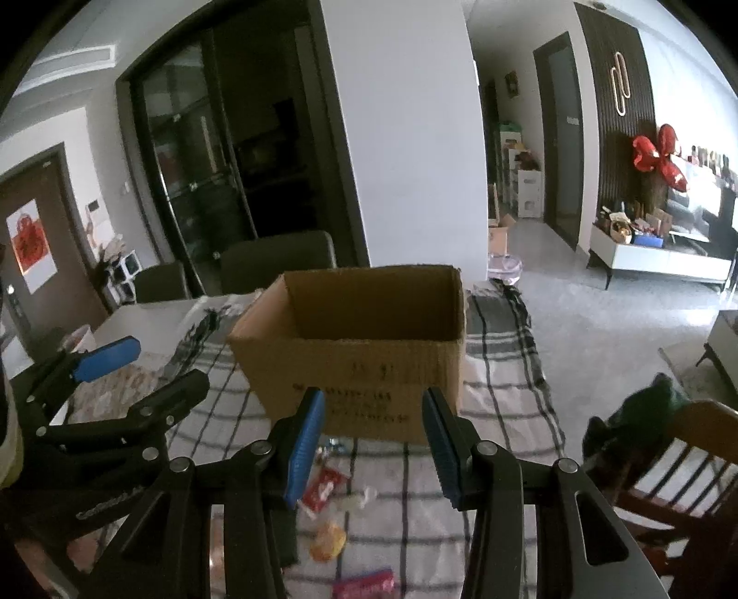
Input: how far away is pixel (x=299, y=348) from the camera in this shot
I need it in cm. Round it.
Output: 24 centimetres
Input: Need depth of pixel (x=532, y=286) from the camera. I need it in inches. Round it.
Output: 69 inches
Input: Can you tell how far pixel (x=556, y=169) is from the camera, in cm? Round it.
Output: 233 centimetres
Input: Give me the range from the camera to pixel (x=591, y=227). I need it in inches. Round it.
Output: 68 inches
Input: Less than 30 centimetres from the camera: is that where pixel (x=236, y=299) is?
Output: no
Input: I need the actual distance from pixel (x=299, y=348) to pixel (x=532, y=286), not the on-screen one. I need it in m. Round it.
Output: 1.93 metres
